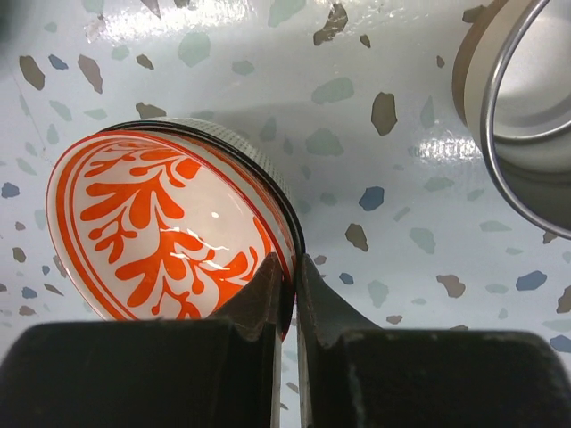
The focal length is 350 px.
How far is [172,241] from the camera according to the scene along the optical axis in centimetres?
18.7

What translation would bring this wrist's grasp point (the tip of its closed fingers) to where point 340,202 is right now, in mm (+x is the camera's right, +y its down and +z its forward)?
(28, -27, 48)

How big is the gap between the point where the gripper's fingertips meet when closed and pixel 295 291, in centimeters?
2.2

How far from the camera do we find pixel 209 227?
0.18 metres

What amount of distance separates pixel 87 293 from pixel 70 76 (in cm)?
12.6

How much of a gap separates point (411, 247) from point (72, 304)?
10.98 inches

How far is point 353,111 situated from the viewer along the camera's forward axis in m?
0.17

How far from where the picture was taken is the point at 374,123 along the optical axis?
6.85 inches

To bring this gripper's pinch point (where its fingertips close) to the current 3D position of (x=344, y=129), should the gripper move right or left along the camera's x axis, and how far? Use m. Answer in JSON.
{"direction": "right", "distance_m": 0.028}

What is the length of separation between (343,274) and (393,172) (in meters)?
0.07

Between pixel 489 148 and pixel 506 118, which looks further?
pixel 506 118

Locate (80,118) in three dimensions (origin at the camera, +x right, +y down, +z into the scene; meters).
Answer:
(-0.128, -0.061, 0.210)

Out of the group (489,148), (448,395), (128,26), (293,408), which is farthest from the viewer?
(293,408)

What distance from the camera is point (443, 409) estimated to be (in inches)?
1.15

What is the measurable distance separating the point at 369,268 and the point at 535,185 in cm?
10.9

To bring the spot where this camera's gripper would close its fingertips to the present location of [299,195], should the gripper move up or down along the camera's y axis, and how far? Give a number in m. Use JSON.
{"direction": "up", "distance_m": 0.031}

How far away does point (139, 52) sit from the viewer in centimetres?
18.4

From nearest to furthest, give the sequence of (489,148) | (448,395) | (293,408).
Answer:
1. (448,395)
2. (489,148)
3. (293,408)

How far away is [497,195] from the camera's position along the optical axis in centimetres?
17.7

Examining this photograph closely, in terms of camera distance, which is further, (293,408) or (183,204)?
(293,408)

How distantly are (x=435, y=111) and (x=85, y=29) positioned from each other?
0.19 m

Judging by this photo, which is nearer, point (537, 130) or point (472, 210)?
point (537, 130)

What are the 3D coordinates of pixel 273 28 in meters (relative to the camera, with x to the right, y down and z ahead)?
(-0.009, -0.090, 0.164)

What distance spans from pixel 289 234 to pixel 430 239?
9.8cm

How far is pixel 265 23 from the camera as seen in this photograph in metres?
0.16

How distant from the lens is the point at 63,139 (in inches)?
8.67

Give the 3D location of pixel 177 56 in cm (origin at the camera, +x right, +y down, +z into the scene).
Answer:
(-5.9, -8.4, 18.0)
